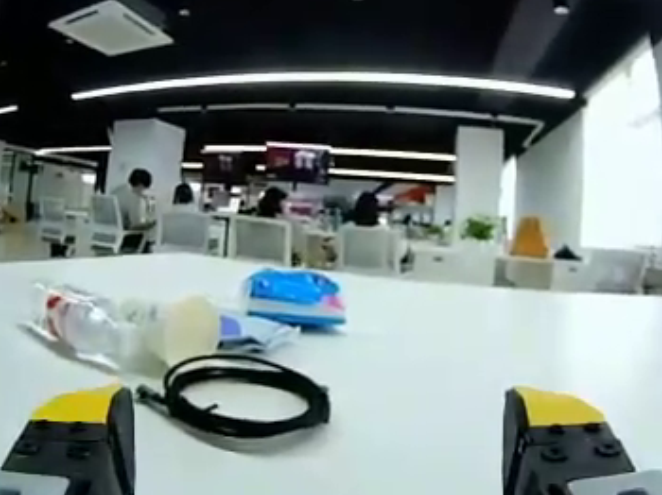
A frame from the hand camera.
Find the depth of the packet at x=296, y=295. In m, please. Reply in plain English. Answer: From the viewpoint of this photo, the packet at x=296, y=295 is 0.55 metres away.
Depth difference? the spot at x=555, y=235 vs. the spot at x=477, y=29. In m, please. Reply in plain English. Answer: The difference in camera distance, the spot at x=555, y=235 minus the spot at x=477, y=29, is 0.95 metres.
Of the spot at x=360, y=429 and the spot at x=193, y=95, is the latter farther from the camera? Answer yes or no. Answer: yes
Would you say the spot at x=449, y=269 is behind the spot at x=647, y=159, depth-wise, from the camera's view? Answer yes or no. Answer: yes
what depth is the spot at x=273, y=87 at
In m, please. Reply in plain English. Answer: The camera sees the spot at x=273, y=87 at a depth of 4.37 metres.
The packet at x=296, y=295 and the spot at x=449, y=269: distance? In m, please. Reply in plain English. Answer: Taking depth into account, the packet at x=296, y=295 and the spot at x=449, y=269 are 3.01 metres apart.
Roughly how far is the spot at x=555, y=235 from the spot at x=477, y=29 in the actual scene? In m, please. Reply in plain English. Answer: The straight-line distance between the spot at x=555, y=235 and the spot at x=477, y=29 is 2.36 metres.
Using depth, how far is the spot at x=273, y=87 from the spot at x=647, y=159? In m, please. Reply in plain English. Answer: A straight line from the spot at x=273, y=87 to the spot at x=647, y=159 would be 3.92 metres long.
